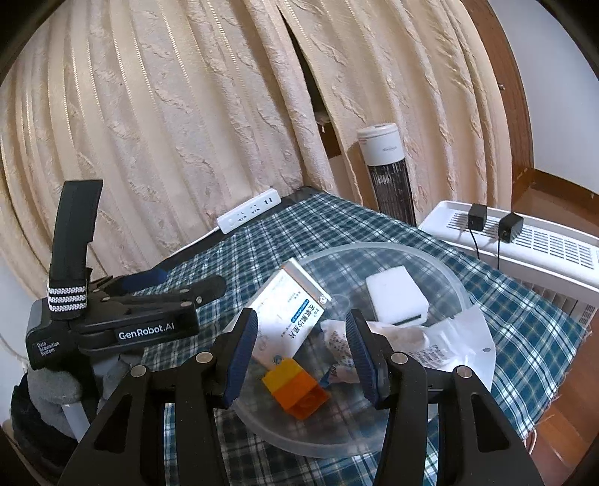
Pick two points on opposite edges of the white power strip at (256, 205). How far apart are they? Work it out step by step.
True span ≈ 18.6 cm
Endpoints: (219, 227), (278, 193)
Span in the image = √((278 - 219)² + (227 - 193)²) = 68 px
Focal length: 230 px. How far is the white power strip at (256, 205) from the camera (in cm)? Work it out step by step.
Depth = focal length × true span / span in the image = 230 × 18.6 / 68 = 62.9 cm
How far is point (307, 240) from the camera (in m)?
0.39
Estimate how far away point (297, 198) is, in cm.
60.9
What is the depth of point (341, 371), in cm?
15.1
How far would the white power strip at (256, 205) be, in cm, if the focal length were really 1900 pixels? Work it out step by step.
Depth = focal length × true span / span in the image = 1900 × 18.6 / 68 = 519.7 cm
